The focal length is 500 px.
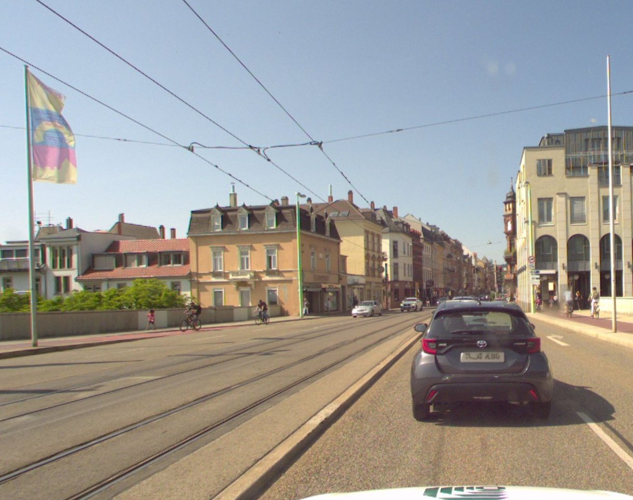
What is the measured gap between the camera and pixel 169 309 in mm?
35452

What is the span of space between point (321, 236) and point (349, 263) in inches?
572

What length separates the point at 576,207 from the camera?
40.6 m

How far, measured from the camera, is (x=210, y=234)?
176 feet

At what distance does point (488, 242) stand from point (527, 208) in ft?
82.9

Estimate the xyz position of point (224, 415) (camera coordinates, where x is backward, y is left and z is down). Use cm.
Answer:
(-687, 110, 211)

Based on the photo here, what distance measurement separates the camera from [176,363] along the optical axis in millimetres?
13573

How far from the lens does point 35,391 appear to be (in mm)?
10031

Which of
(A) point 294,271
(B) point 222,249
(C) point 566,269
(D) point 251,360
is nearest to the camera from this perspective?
(D) point 251,360

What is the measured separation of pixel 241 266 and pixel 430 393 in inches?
1871

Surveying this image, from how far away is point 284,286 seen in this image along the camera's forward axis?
1983 inches

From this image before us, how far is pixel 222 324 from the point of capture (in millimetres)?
37583

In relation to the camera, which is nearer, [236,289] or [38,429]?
[38,429]

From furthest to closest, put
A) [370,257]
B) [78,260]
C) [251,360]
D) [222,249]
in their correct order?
[370,257] > [78,260] > [222,249] > [251,360]

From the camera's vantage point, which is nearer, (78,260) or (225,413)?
(225,413)

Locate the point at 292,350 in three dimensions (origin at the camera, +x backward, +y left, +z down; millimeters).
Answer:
(-15295, 564, 2915)

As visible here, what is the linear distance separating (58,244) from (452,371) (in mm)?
60630

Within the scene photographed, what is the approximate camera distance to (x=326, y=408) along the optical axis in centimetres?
643

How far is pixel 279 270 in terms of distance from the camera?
50.6 m

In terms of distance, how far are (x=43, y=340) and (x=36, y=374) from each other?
12792 mm

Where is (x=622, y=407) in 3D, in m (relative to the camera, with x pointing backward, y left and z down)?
(-5.81, -4.05, 2.08)

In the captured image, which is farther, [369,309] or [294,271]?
[294,271]

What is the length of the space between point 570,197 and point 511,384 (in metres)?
41.1
